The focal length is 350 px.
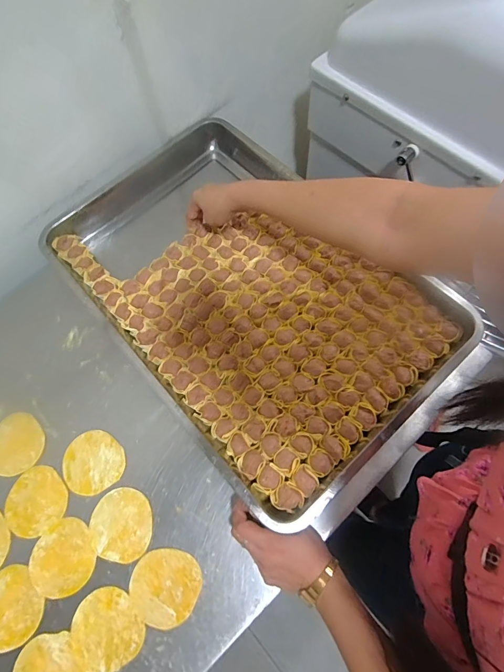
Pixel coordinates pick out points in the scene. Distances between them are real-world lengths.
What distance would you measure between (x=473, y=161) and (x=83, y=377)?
0.667 m

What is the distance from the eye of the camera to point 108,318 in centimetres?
51.4

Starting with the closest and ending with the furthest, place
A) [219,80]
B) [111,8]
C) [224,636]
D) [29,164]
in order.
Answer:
[224,636] → [111,8] → [29,164] → [219,80]

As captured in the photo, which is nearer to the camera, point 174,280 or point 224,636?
point 224,636

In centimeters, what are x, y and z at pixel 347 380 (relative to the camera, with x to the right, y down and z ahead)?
(12.9, 6.0, 47.3)

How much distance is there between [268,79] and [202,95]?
0.513 feet

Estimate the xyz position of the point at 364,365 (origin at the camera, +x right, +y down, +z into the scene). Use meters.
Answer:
(0.153, 0.040, 0.478)

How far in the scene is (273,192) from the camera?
40.8 centimetres

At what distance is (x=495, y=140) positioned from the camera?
490mm

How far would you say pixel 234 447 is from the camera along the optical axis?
449mm

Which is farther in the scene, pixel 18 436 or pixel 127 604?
pixel 18 436

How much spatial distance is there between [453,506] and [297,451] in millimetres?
173

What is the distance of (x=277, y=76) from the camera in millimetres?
700

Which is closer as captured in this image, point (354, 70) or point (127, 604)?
point (127, 604)

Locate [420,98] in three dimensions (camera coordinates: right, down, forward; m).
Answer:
(0.254, -0.359, 0.531)

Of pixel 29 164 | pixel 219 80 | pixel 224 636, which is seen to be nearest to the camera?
pixel 224 636

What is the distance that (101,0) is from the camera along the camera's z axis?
45.9 centimetres

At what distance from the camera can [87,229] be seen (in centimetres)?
62.5

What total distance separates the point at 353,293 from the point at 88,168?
48.7 cm

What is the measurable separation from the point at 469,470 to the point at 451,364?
0.146 metres

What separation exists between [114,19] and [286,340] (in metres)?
0.498

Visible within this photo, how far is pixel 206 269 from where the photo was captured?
1.797 feet

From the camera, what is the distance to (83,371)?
1.732ft
